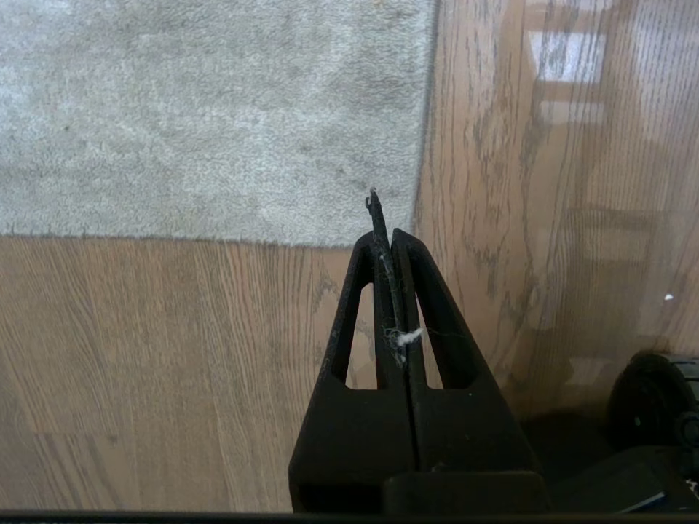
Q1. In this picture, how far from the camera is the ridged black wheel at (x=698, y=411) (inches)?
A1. 16.8 in from the camera.

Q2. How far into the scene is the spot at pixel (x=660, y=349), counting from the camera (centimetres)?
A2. I'd estimate 53.6 cm.

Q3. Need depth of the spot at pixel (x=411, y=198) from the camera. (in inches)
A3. Estimated at 18.3 in.

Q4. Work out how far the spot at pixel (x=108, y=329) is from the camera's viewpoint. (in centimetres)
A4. 55.5 cm or so.

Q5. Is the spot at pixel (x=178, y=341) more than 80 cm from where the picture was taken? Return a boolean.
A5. False

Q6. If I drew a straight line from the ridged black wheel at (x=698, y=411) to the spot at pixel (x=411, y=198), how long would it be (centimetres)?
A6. roughly 33.0 cm

